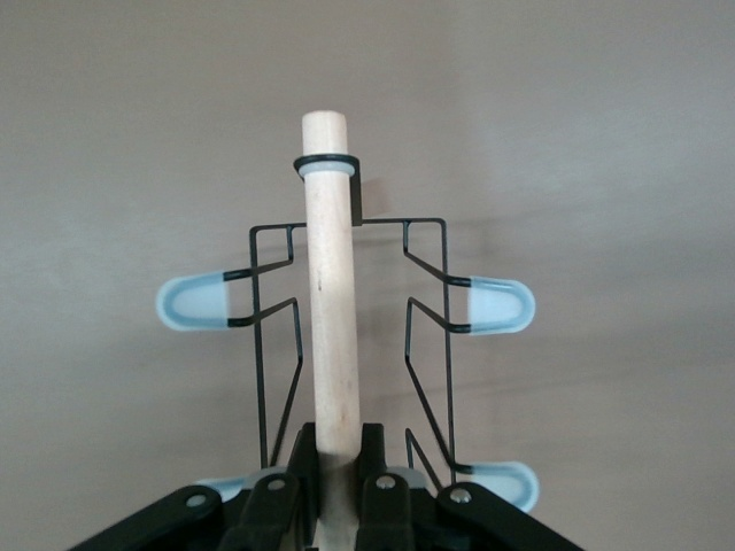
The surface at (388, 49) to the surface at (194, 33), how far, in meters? 0.165
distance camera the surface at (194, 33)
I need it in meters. 0.372
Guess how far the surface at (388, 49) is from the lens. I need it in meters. 0.361
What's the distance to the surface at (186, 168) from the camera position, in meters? 0.379
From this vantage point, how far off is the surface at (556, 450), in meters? 0.371
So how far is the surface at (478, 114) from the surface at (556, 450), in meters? 0.286
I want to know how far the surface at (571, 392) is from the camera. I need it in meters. 0.367
